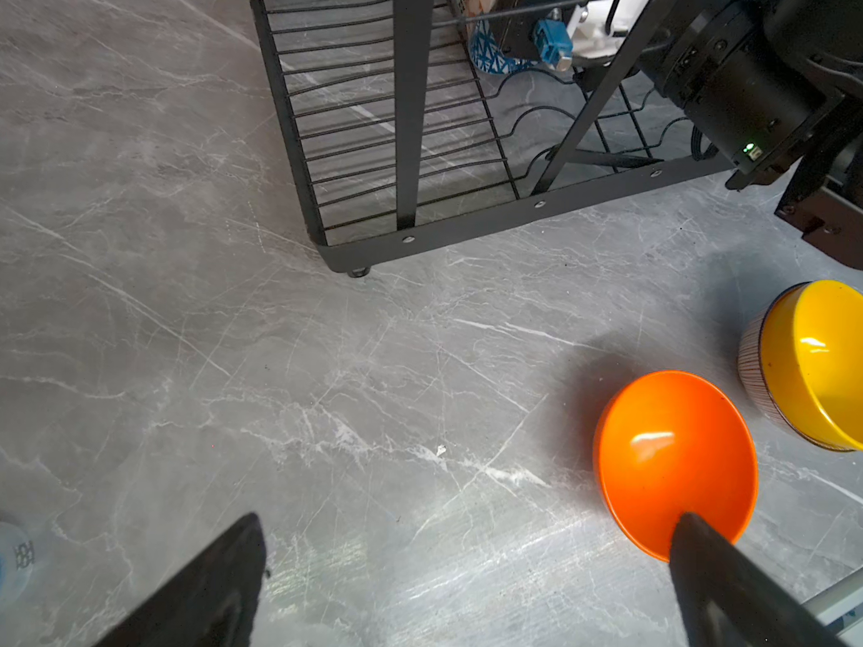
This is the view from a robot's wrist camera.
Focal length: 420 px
> Along the approach direction, how far is the yellow bowl near 833,365 past the fingertips?
207 millimeters
> What is the Euclidean distance from the gripper fingertips to the orange bowl near 675,453?
267 millimeters
> What is the remaining forward travel for the fingers to reach the rack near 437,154?
299 millimeters
> From what the wrist cam shows, up or down to be dead-on the rack?
up
> Give the horizontal offset in the image from the fingertips to the rack.
left: 29 millimeters
> left or right to line up w/ the yellow bowl near 833,365?
right
